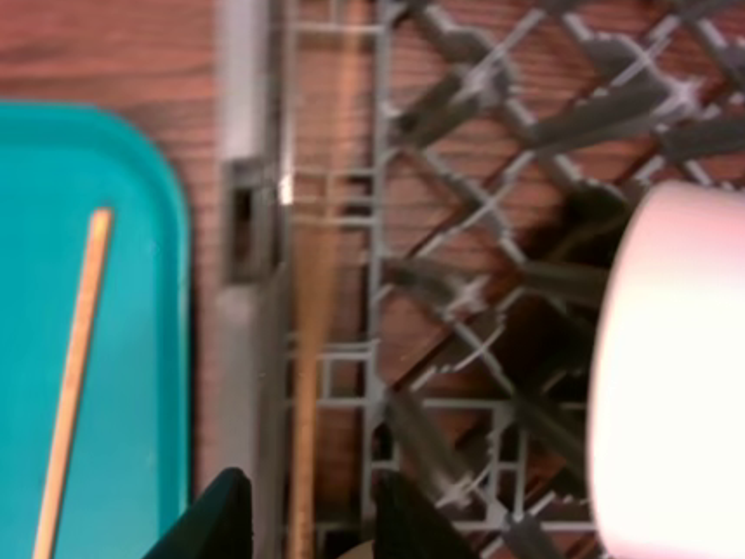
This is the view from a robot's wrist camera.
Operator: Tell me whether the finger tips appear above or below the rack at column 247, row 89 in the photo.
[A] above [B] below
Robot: [B]
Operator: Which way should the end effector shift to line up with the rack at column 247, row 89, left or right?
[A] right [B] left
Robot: [B]
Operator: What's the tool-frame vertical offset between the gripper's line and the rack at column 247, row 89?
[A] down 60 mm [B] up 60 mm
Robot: [B]
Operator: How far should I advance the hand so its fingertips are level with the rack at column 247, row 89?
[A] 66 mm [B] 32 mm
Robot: [A]
